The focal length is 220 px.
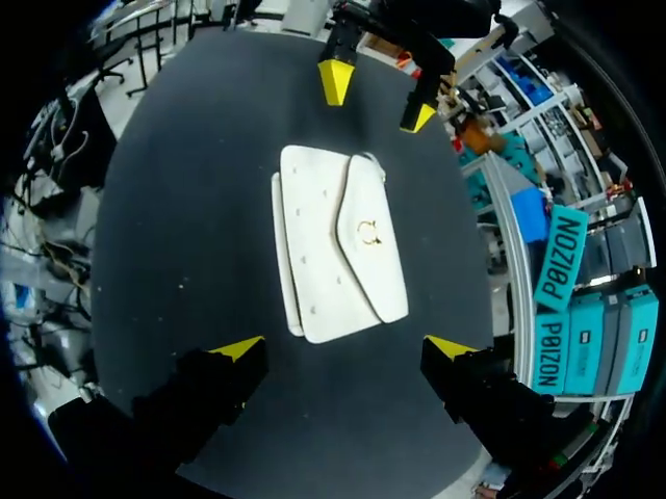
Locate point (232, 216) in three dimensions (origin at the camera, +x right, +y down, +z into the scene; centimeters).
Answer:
(-12.8, -4.7, 22.6)

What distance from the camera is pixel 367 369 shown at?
0.843 feet

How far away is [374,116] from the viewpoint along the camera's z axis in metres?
0.365

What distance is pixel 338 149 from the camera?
309 mm

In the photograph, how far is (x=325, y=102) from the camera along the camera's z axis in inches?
12.66

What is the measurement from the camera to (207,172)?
219 millimetres

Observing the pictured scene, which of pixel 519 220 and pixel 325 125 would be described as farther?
pixel 519 220

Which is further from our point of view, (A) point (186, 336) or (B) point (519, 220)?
(B) point (519, 220)

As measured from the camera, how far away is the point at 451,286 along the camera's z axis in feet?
1.159

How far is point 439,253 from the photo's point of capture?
35.5 cm

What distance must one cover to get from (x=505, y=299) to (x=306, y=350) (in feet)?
3.846

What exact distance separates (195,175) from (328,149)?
193 millimetres

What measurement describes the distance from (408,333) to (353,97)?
1.448ft

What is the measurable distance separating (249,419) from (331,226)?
0.236m

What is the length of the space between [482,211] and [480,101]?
120.7 cm

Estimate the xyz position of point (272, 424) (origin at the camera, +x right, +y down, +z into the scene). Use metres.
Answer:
(-0.084, 0.193, 0.191)

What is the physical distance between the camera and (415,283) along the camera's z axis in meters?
0.318

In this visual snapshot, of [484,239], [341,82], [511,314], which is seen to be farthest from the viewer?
[484,239]

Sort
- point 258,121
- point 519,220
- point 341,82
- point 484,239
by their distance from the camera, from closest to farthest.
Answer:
point 341,82 → point 258,121 → point 519,220 → point 484,239

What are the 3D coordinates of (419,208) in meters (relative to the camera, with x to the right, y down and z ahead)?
(0.128, -0.086, 0.357)

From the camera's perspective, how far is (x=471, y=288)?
1.253ft

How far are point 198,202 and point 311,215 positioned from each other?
14.1 centimetres
